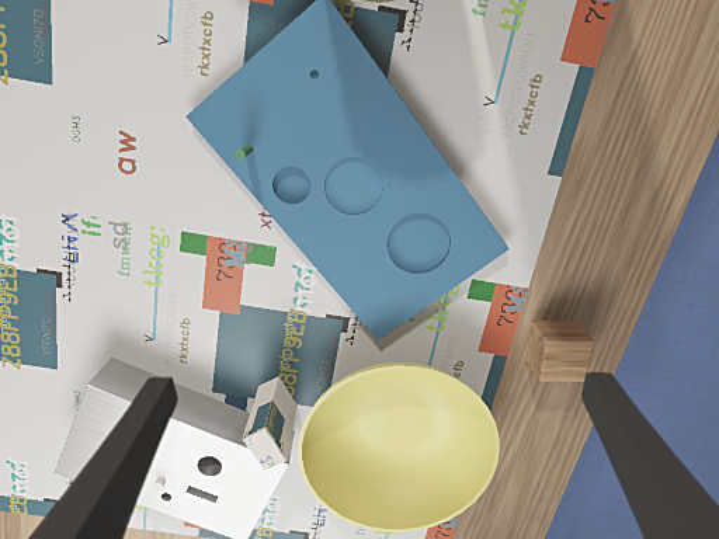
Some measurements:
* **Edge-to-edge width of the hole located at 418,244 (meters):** 0.046 metres
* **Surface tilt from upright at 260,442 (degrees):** 90 deg
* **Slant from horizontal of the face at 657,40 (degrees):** 0 deg
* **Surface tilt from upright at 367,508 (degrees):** 26 deg
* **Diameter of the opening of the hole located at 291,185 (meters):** 0.027 metres
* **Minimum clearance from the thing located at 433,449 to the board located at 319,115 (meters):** 0.018 metres
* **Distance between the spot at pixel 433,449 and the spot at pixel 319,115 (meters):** 0.288 metres
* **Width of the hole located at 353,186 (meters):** 0.041 metres
